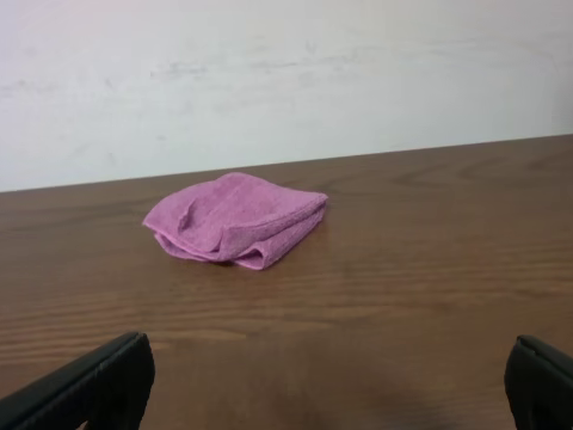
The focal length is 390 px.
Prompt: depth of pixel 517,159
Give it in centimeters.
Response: approx. 55.4 centimeters

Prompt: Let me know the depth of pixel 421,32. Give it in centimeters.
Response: approx. 57.3 centimeters

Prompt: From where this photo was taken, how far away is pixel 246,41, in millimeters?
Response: approx. 581 millimeters

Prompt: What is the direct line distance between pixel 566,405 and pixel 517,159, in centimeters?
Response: approx. 58.3 centimeters

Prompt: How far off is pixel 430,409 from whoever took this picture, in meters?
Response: approx. 0.251 meters

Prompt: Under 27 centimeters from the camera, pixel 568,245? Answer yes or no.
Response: no

